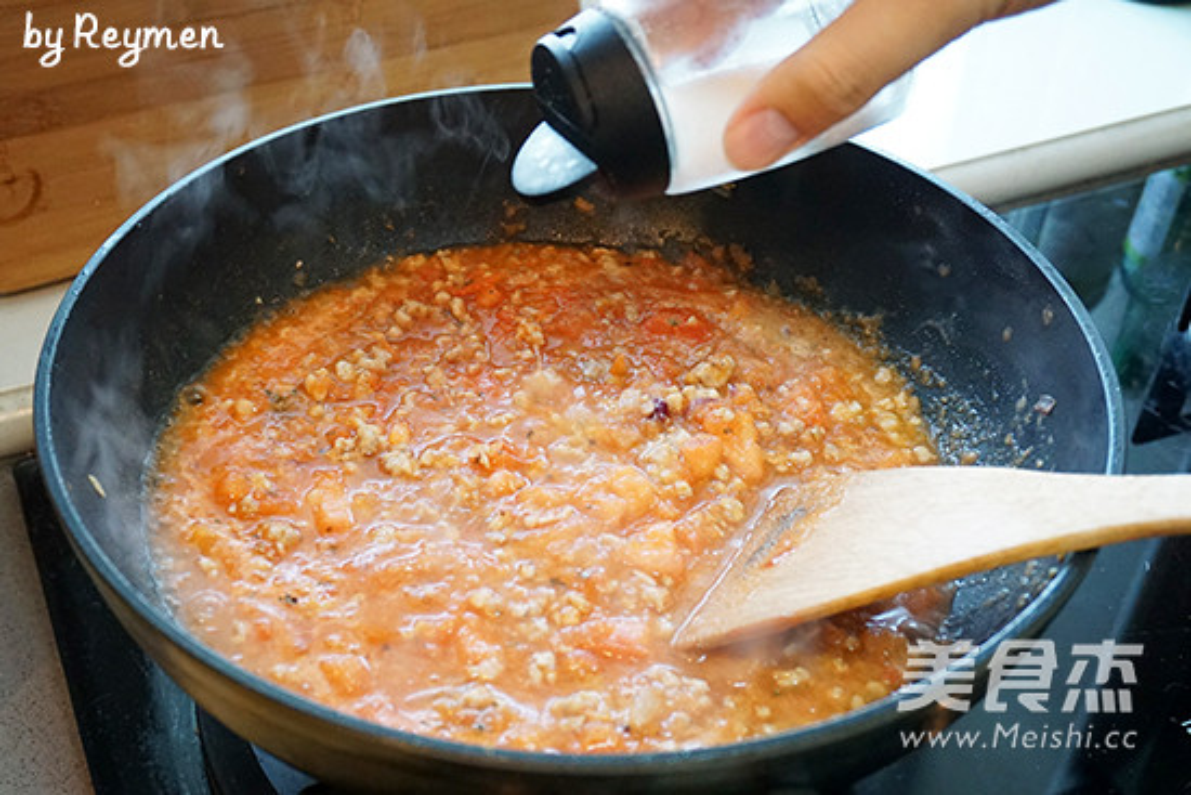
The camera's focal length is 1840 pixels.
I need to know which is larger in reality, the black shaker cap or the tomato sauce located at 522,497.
the tomato sauce
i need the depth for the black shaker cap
41.5 centimetres
